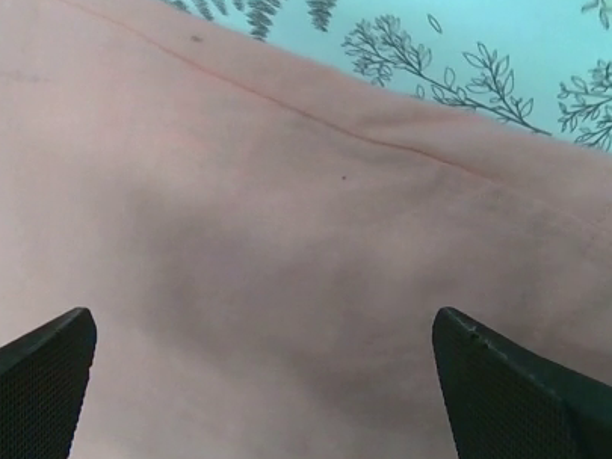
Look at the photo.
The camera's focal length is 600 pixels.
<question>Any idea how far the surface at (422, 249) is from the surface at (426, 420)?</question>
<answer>approx. 5.0cm</answer>
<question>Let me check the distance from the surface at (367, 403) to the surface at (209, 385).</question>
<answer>approx. 5.0cm</answer>
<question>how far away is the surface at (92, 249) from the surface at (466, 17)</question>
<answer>approx. 13.1cm</answer>
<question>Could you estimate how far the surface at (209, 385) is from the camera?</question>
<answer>approx. 18.5cm</answer>
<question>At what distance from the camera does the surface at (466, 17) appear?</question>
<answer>approx. 16.2cm</answer>
